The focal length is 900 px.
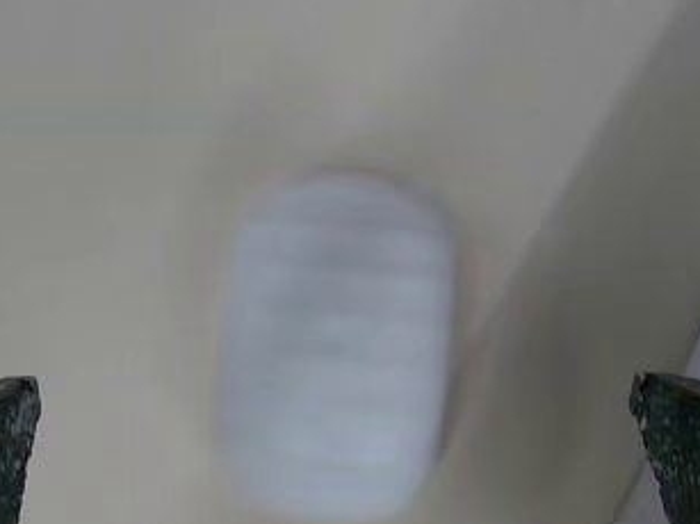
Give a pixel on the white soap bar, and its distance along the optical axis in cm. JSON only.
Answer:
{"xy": [336, 340], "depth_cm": 15.3}

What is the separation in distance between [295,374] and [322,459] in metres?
0.015

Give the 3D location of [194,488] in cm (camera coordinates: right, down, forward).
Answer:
(-2.8, 4.1, 15.5)

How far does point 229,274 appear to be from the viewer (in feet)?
0.519

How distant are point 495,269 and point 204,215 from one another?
53 mm

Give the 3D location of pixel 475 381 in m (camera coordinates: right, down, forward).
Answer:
(0.020, 0.020, 0.150)

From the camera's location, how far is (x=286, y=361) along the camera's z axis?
0.154 metres

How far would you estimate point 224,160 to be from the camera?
16.6cm

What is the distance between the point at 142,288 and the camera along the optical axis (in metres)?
0.160

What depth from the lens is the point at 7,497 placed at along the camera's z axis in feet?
0.288

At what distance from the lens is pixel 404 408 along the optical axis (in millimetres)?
149

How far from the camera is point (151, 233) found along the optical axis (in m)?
0.163

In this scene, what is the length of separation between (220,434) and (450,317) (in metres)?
0.045

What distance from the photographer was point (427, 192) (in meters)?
0.159
